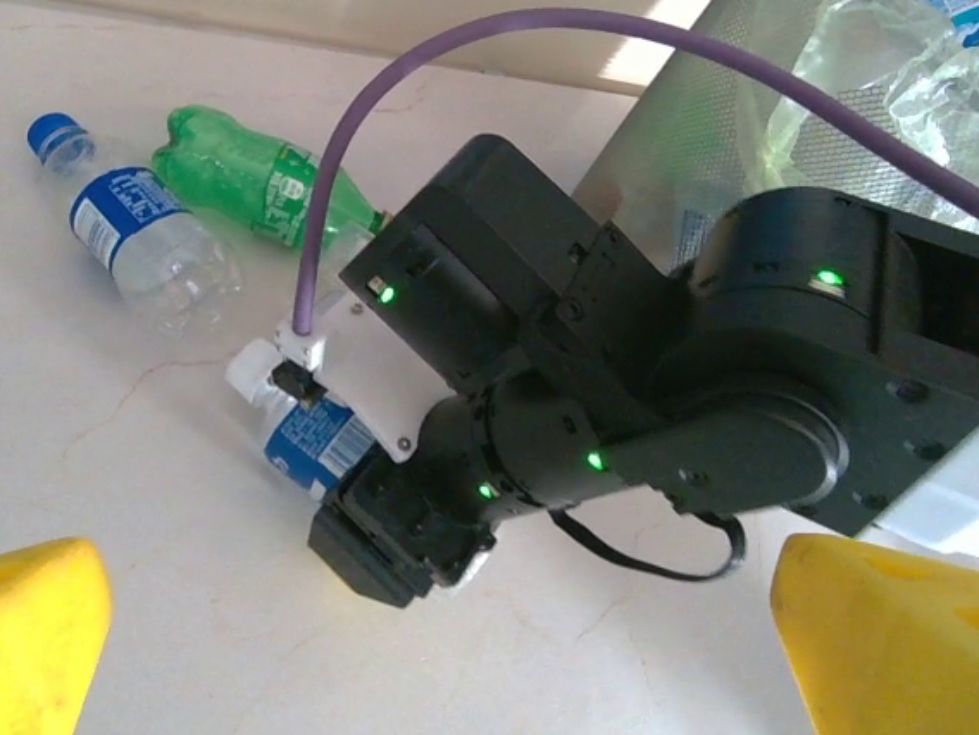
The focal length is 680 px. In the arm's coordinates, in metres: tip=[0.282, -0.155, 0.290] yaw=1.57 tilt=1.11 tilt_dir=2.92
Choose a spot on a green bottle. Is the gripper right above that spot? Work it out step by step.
Green bottle: pixel (247, 175)
Spot straight below the gripper: (195, 728)
Error right in the picture ≈ -0.029 m (measured in the arm's xy plane; from this camera angle, the point appears right of the landing spot)
Error up in the picture ≈ 0.281 m
Picture right, in the arm's axes = (cos(yaw), sin(yaw)) = (cos(1.57), sin(1.57)) = (0.001, 1.000)
Picture up, in the arm's axes = (-sin(yaw), cos(yaw)) = (-1.000, 0.001)
Move = error right · picture right + error up · picture up = -0.029 · (0.001, 1.000) + 0.281 · (-1.000, 0.001) = (-0.281, -0.029) m
New position = tip + move = (0.282, -0.155) + (-0.281, -0.029) = (0.001, -0.184) m
Length of the move = √((-0.281)² + (-0.029)²) = 0.282 m
Lined up (within 0.02 m)? 0.282 ≥ 0.02, so no
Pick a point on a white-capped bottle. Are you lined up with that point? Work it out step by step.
White-capped bottle: pixel (305, 433)
Spot straight below the gripper: (195, 728)
Error right in the picture ≈ 0.028 m
Error up in the picture ≈ 0.132 m
Picture right, in the arm's axes = (cos(yaw), sin(yaw)) = (cos(1.57), sin(1.57)) = (0.001, 1.000)
Picture up, in the arm's axes = (-sin(yaw), cos(yaw)) = (-1.000, 0.001)
Move = error right · picture right + error up · picture up = 0.028 · (0.001, 1.000) + 0.132 · (-1.000, 0.001) = (-0.132, 0.028) m
New position = tip + move = (0.282, -0.155) + (-0.132, 0.028) = (0.150, -0.127) m
Length of the move = √((-0.132)² + 0.028²) = 0.135 m
Lined up (within 0.02 m)? 0.135 ≥ 0.02, so no
